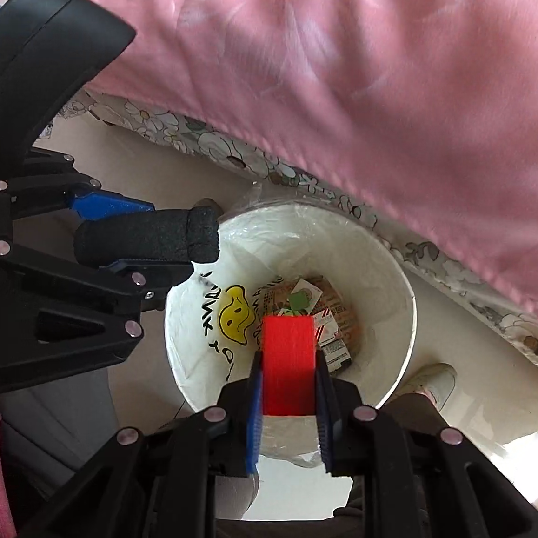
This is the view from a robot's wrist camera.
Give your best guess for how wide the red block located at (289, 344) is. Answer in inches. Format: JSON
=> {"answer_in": 0.8}
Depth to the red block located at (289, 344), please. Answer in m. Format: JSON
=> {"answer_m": 0.110}
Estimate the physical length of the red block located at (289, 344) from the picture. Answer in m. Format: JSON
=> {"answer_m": 0.039}
